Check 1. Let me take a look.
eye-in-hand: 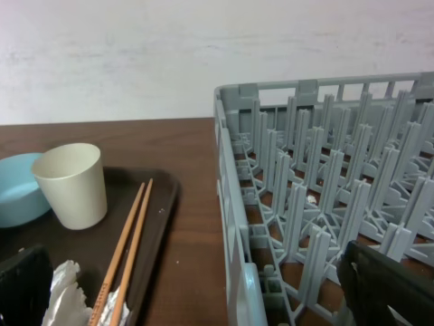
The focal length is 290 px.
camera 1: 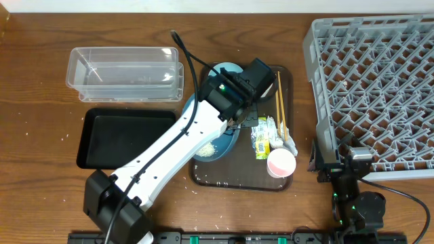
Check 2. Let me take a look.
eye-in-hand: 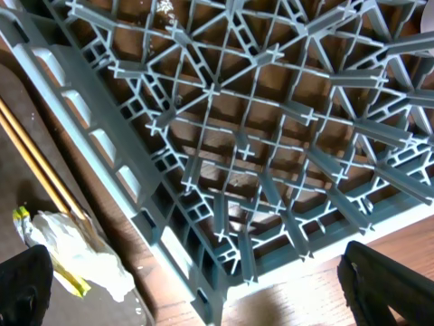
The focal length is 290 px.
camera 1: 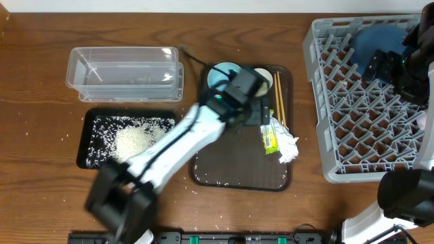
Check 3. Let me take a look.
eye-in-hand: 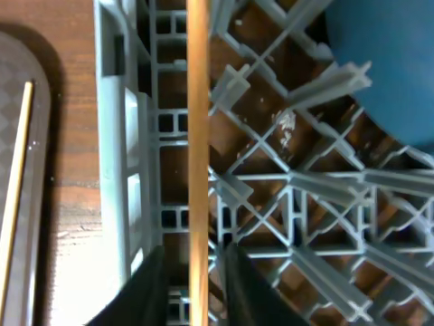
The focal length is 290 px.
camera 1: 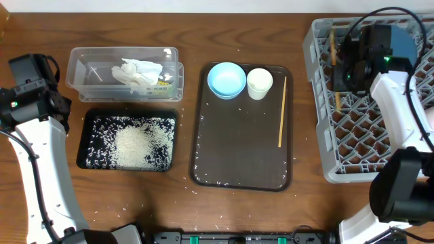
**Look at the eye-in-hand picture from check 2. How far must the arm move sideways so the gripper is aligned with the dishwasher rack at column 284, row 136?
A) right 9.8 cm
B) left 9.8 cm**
A

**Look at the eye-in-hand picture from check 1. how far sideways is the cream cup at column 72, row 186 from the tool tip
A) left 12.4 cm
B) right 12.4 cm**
A

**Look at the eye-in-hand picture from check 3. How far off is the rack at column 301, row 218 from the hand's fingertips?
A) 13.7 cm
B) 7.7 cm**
A

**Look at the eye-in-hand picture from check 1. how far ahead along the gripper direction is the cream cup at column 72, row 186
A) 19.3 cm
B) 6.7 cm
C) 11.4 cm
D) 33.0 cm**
A

